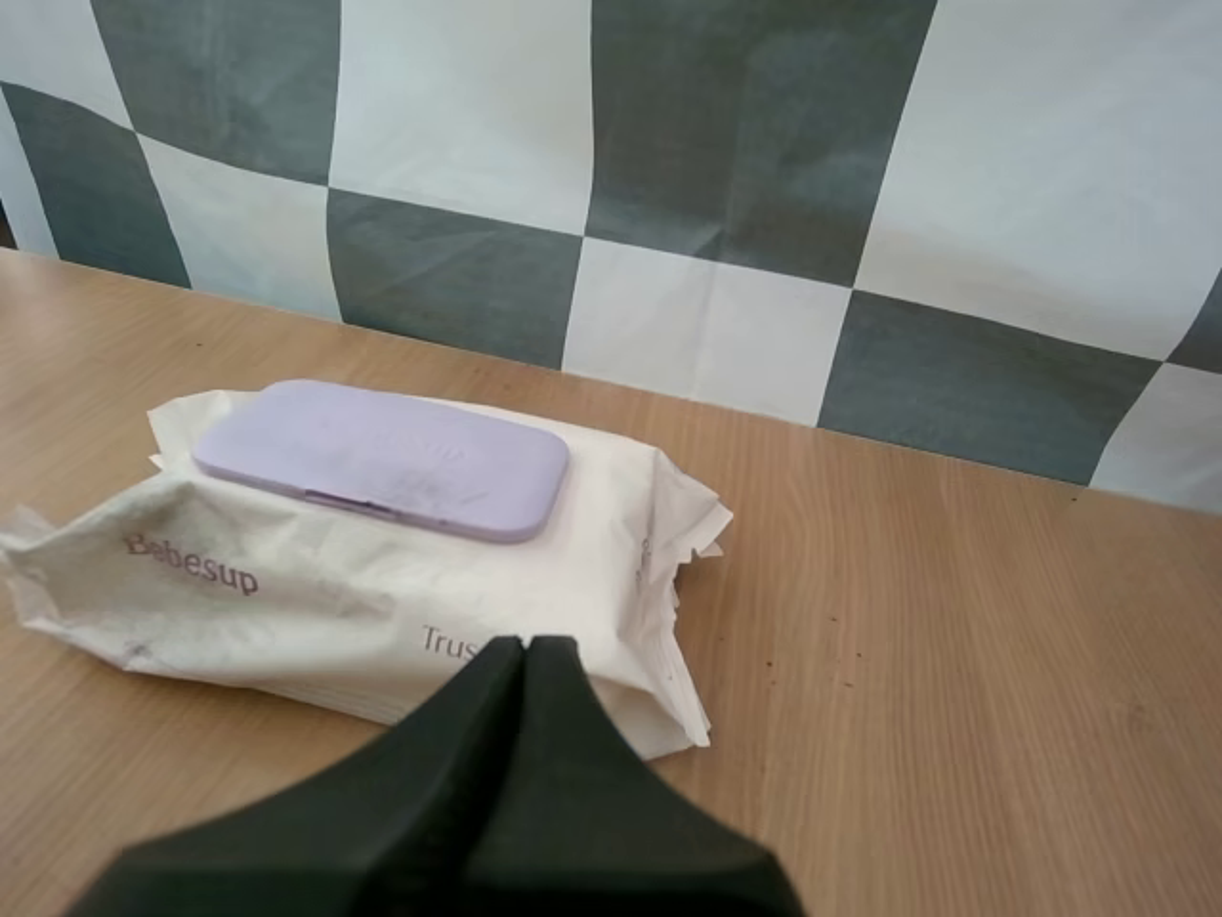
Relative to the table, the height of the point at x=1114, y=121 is seven inches.
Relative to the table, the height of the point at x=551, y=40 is seven inches.
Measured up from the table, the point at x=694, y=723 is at one inch.
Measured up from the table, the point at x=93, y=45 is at five inches.
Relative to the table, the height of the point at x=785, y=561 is zero inches.
